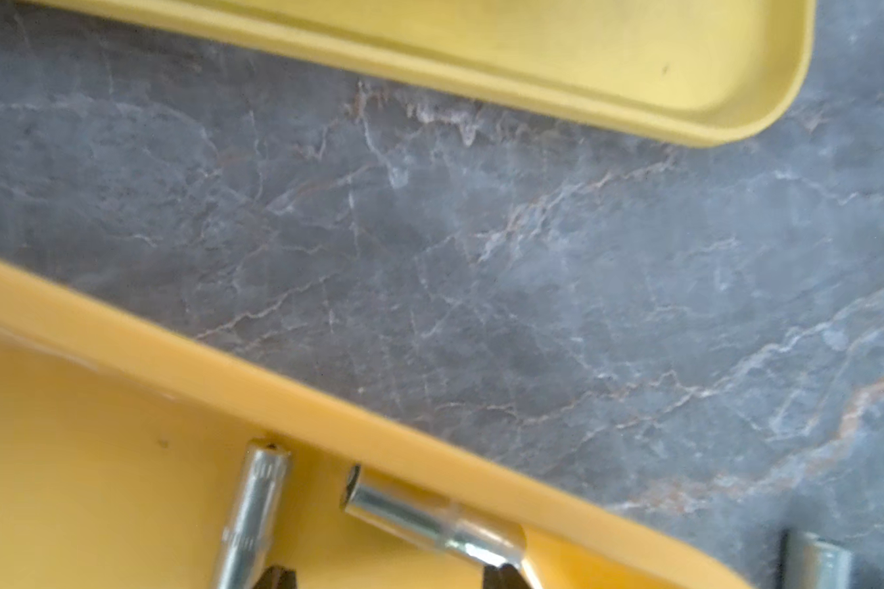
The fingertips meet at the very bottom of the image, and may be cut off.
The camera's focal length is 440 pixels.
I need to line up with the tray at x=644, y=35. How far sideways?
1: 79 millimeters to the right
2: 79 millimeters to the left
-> 1
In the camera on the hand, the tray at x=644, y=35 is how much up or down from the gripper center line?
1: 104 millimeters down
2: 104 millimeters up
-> 2
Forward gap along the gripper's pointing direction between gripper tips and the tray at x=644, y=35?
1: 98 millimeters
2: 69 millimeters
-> 1
